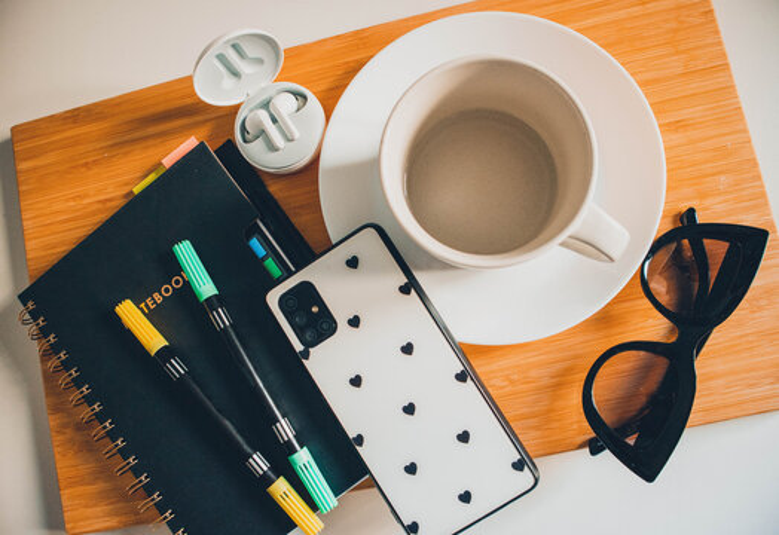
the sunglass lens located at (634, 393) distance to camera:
314 millimetres
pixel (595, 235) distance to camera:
222 millimetres
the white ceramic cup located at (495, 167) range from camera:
276 millimetres
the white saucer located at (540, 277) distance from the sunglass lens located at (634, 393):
101 millimetres
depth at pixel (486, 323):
273 millimetres
